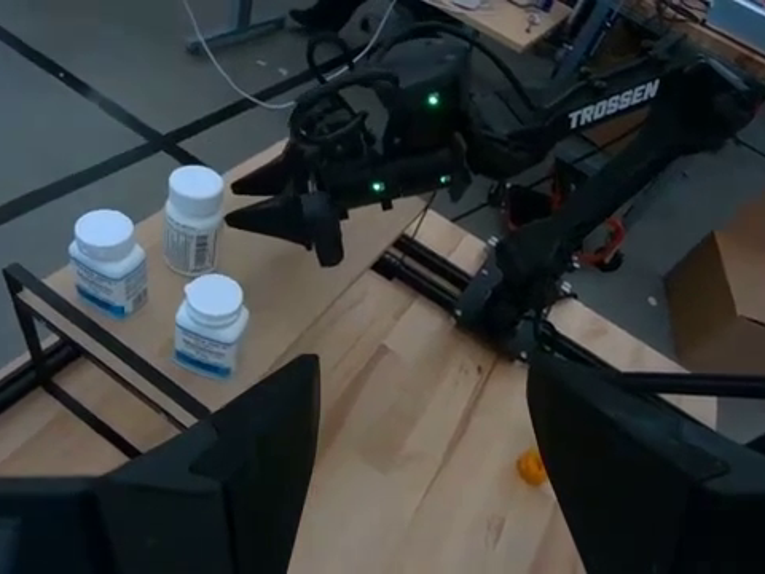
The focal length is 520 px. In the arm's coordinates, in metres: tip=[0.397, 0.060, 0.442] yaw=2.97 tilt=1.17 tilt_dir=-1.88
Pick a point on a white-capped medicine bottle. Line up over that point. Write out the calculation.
White-capped medicine bottle: pixel (104, 252)
Where the gripper would land: below the image
Error right in the image: about -0.155 m
Error up in the image: about 0.224 m
Image right, in the arm's axes = (cos(yaw), sin(yaw)) = (cos(2.97), sin(2.97)) = (-0.985, 0.171)
Image up, in the arm's axes = (-sin(yaw), cos(yaw)) = (-0.171, -0.985)
Move = error right * image right + error up * image up = -0.155 * (-0.985, 0.171) + 0.224 * (-0.171, -0.985) = (0.114, -0.247) m
Goal = tip + move = (0.397, 0.060) + (0.114, -0.247) = (0.511, -0.187) m
Distance to move = sqrt(0.114^2 + (-0.247)^2) = 0.272 m
Lined up to begin with (within 0.02 m)? 0.272 >= 0.02, so no
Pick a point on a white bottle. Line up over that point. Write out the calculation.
White bottle: pixel (193, 216)
Where the gripper would land: below the image
Error right in the image: about -0.108 m
Error up in the image: about 0.282 m
Image right, in the arm's axes = (cos(yaw), sin(yaw)) = (cos(2.97), sin(2.97)) = (-0.985, 0.171)
Image up, in the arm's axes = (-sin(yaw), cos(yaw)) = (-0.171, -0.985)
Move = error right * image right + error up * image up = -0.108 * (-0.985, 0.171) + 0.282 * (-0.171, -0.985) = (0.058, -0.296) m
Goal = tip + move = (0.397, 0.060) + (0.058, -0.296) = (0.455, -0.236) m
Distance to move = sqrt(0.058^2 + (-0.296)^2) = 0.302 m
Lined up to begin with (within 0.02 m)? 0.302 >= 0.02, so no
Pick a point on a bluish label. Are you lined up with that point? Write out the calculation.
Bluish label: pixel (196, 365)
Where the gripper would land: below the image
Error right in the image: about -0.075 m
Error up in the image: about 0.186 m
Image right, in the arm's axes = (cos(yaw), sin(yaw)) = (cos(2.97), sin(2.97)) = (-0.985, 0.171)
Image up, in the arm's axes = (-sin(yaw), cos(yaw)) = (-0.171, -0.985)
Move = error right * image right + error up * image up = -0.075 * (-0.985, 0.171) + 0.186 * (-0.171, -0.985) = (0.042, -0.196) m
Goal = tip + move = (0.397, 0.060) + (0.042, -0.196) = (0.439, -0.136) m
Distance to move = sqrt(0.042^2 + (-0.196)^2) = 0.200 m
Lined up (within 0.02 m)? 0.200 >= 0.02, so no
